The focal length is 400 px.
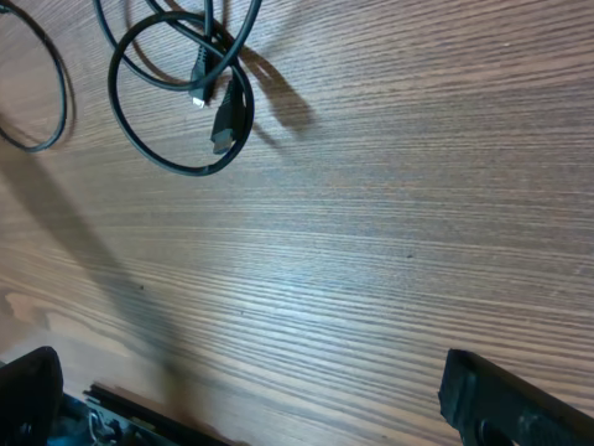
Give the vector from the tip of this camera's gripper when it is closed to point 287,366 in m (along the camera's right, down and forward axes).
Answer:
(0.001, 0.090, 0.256)

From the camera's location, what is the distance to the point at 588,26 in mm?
179

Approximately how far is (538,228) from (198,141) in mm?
227

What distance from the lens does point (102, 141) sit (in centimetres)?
36.0

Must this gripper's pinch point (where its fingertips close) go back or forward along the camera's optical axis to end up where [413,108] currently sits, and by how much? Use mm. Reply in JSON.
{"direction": "forward", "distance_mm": 129}

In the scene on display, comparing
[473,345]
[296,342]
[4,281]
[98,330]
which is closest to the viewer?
[473,345]

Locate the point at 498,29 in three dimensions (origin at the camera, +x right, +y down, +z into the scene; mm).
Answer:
(92, -89, 193)

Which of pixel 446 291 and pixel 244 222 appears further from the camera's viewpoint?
pixel 244 222

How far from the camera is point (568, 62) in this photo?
0.611ft

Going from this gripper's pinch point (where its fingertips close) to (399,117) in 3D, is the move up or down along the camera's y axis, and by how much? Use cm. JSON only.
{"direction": "up", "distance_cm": 9.3}

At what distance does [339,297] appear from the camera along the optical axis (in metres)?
0.295

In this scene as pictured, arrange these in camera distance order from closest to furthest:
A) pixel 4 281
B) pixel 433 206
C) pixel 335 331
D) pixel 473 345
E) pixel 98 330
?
pixel 433 206 → pixel 473 345 → pixel 335 331 → pixel 98 330 → pixel 4 281

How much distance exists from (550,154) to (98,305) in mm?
482

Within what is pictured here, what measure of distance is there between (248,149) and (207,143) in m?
0.038

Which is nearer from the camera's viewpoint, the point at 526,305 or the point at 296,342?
the point at 526,305

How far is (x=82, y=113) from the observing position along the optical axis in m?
0.359

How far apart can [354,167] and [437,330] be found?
0.386ft

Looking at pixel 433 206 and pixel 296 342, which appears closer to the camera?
pixel 433 206

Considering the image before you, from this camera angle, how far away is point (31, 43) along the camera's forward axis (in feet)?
1.173

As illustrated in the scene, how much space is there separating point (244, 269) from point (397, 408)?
157 mm

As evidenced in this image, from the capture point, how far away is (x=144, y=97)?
313mm

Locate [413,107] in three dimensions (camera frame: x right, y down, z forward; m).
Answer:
(0.062, -0.062, 0.223)

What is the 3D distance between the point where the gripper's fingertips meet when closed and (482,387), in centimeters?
4.8

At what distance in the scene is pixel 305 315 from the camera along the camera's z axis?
0.318 m

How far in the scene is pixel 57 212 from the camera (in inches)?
17.60

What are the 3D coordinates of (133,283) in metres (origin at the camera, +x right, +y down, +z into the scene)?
(-0.179, 0.066, 0.423)

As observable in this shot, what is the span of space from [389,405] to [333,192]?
17.2 centimetres
